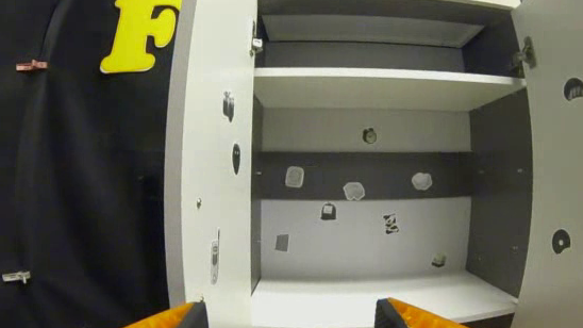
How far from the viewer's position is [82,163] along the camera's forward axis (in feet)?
2.756

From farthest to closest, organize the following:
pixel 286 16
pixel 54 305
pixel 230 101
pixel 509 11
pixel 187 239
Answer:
pixel 54 305 > pixel 286 16 > pixel 509 11 > pixel 230 101 > pixel 187 239

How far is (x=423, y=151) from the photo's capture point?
76.4 cm

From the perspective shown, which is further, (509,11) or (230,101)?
(509,11)

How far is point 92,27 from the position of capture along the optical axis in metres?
0.879

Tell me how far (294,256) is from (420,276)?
12.26 inches

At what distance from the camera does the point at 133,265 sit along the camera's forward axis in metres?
0.836

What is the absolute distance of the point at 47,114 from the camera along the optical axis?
82.4cm

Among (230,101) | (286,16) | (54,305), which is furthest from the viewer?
(54,305)

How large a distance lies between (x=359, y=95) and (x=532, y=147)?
1.150 feet

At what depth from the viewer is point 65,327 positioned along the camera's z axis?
0.774 metres

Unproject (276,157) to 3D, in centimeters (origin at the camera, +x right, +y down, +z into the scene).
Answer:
(-3.6, -1.8, 79.0)

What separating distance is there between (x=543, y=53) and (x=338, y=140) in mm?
494

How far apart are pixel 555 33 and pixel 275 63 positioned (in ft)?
2.008

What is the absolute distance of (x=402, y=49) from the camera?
765mm

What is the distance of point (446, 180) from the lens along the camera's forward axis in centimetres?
75.8

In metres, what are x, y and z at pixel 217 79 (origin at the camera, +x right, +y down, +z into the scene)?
(-0.073, -0.094, 0.319)

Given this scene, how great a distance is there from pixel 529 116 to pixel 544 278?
31.1 centimetres

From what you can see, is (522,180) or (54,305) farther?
(54,305)

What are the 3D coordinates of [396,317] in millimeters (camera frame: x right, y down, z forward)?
(44, 75, 127)

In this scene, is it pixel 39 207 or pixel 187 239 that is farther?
pixel 39 207

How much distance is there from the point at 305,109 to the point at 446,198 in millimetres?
418

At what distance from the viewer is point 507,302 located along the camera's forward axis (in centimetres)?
49.0
